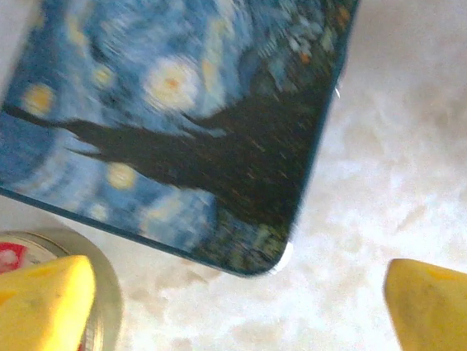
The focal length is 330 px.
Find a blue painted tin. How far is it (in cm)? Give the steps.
Pixel: (184, 95)
Edges: (29, 30), (323, 121)
Apparent size = sqrt((323 - 29)**2 + (121 - 30)**2) = 308 px
True size ~ 12.5 cm
Distance = focal length * true size / apparent size = 330 * 12.5 / 308 = 13.4 cm
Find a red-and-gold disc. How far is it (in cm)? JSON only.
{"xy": [2, 255], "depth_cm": 15.9}
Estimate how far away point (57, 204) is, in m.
0.123
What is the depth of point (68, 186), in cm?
12.4
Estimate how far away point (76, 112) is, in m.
0.127
